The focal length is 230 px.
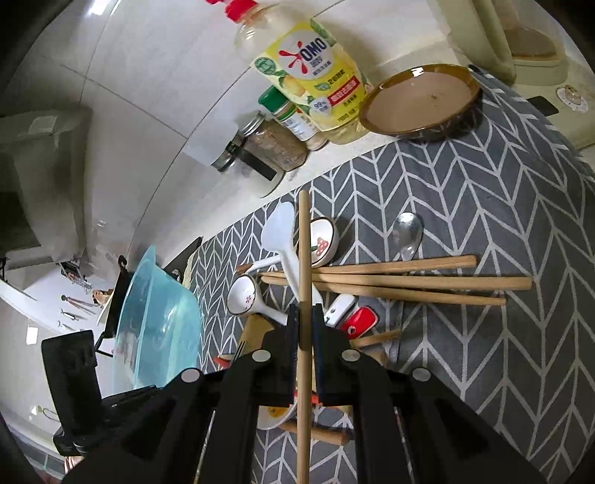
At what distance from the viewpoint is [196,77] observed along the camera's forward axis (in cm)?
25.0

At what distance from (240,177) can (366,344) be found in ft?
0.943

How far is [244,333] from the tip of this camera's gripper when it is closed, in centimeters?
15.4

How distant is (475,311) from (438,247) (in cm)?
5.5

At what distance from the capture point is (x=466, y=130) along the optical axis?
0.151 meters

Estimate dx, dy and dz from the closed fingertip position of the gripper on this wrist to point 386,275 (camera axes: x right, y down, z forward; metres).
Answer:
(0.062, -0.020, 0.035)

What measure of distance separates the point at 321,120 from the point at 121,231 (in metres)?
0.801

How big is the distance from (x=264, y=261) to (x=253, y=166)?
0.131m

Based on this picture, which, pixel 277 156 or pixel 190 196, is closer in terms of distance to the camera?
pixel 277 156

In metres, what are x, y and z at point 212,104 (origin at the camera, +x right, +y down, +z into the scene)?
(-0.148, -0.246, 0.298)

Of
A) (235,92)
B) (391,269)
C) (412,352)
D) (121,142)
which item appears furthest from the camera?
(121,142)

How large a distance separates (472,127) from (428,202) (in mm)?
98

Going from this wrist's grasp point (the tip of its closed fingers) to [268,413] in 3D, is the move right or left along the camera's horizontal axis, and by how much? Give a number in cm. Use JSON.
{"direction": "left", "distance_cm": 3.0}

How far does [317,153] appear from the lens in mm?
310

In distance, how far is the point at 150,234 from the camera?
0.656 meters

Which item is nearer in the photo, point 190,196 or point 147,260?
point 147,260

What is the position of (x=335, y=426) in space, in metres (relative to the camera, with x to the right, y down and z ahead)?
(0.025, 0.135, 0.140)

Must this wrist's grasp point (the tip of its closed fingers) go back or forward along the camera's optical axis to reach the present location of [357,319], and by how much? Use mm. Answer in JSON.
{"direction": "forward", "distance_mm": 34}

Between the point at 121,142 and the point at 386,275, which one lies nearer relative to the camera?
the point at 386,275

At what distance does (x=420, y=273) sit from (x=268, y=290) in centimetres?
16.6

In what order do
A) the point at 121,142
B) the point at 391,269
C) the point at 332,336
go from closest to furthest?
1. the point at 332,336
2. the point at 391,269
3. the point at 121,142

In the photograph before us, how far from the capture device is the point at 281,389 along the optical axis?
7.0cm

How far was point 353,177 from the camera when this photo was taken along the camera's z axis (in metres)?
0.231

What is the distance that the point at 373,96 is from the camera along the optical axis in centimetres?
21.5

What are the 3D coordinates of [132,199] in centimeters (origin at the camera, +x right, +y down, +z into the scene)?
(-47.9, -15.2, 50.1)

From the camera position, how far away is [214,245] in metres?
0.401

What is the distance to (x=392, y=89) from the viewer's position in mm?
206
